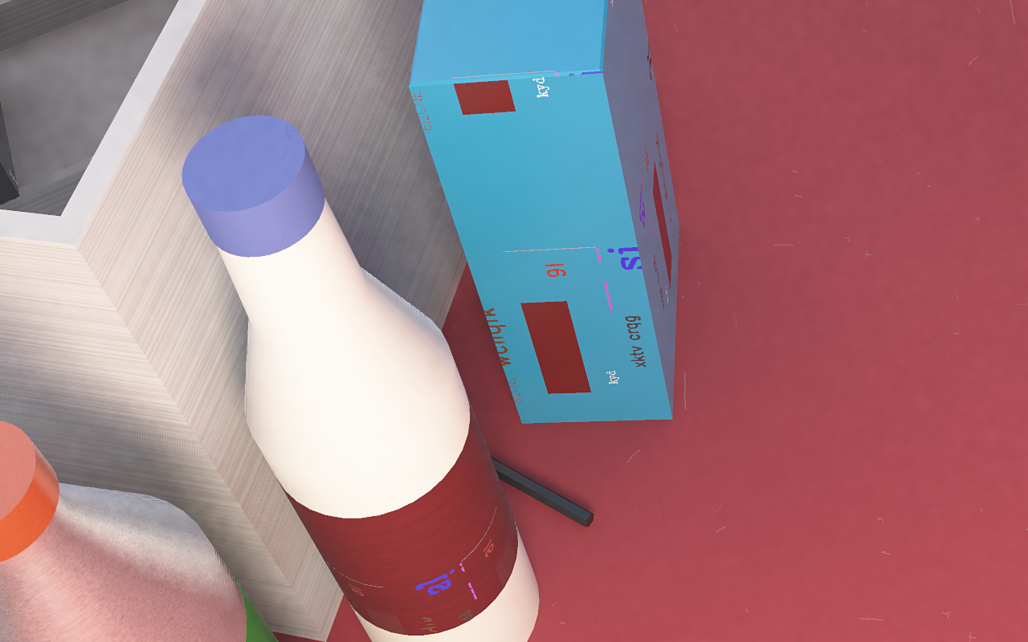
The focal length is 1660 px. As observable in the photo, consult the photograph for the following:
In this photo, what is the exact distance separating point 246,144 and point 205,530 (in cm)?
17.1

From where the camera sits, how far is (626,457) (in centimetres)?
59.4

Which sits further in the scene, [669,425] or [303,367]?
[669,425]

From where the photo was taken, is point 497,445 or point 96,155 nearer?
point 96,155

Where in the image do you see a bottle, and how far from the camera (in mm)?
[359, 405], 433 mm

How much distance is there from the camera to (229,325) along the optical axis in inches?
18.81

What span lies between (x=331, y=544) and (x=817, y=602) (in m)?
0.17

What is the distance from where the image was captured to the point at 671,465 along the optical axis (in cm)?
58.8

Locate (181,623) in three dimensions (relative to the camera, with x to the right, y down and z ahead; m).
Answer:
(-0.080, 0.073, 0.401)

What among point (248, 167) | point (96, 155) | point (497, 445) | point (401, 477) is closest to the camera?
point (248, 167)

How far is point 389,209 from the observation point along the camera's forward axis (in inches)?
22.84

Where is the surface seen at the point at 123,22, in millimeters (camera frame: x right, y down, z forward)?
(-157, -120, 666)

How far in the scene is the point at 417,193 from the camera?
0.60 metres

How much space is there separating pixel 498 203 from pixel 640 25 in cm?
8.9

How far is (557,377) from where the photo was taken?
1.913ft

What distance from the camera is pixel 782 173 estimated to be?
2.159ft

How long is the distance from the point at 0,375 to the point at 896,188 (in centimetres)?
34.7

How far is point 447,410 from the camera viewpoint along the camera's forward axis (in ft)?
1.49
